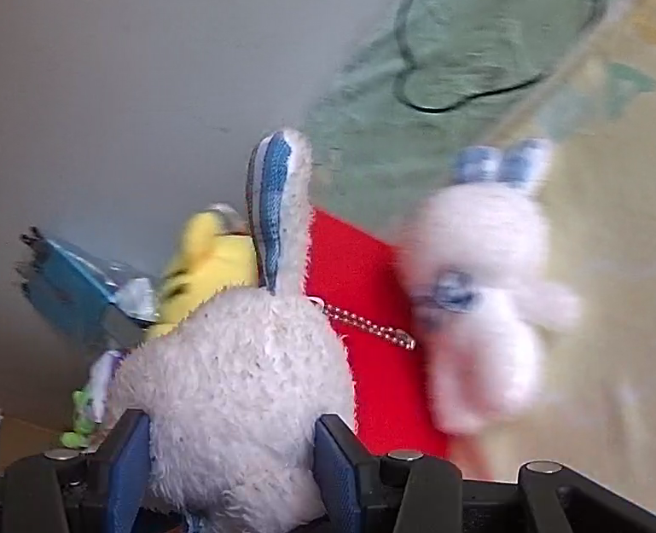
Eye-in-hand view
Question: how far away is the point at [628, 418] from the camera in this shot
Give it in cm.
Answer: Close to 23.6 cm.

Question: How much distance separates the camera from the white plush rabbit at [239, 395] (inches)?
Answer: Depth: 5.2 in.

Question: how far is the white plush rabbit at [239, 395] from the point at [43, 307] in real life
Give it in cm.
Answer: They're about 122.7 cm apart.

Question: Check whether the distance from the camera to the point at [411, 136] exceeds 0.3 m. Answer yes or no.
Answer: yes

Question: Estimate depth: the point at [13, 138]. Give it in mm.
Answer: It's 896 mm away.

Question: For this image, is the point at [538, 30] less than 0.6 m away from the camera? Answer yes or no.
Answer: yes

